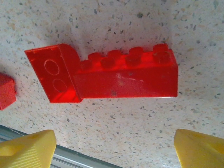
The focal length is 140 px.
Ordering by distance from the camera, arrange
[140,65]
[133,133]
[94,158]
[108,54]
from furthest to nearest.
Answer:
[94,158], [133,133], [108,54], [140,65]

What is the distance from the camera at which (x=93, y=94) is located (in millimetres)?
93

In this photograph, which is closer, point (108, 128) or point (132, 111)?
point (132, 111)

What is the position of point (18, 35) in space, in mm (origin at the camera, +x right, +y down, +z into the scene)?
(-85, -45, 122)

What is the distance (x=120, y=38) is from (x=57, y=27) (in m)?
0.05

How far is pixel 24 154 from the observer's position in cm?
6.3

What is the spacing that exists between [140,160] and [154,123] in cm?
6.7

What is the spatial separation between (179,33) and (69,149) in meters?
0.21

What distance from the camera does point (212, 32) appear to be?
8.4 cm

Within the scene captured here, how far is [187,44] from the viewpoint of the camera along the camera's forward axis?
9.1 cm

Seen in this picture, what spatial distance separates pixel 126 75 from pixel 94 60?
0.097ft

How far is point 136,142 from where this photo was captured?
155 millimetres

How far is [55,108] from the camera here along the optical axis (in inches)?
6.33

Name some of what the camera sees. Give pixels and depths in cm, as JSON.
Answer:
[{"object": "long brick", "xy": [126, 75], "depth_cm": 7.9}]

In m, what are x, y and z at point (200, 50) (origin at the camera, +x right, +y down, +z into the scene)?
(0.059, -0.023, 0.091)

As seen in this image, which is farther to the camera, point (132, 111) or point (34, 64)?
point (132, 111)

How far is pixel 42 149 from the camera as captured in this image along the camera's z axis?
0.254 feet

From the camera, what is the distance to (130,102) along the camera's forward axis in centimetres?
12.8
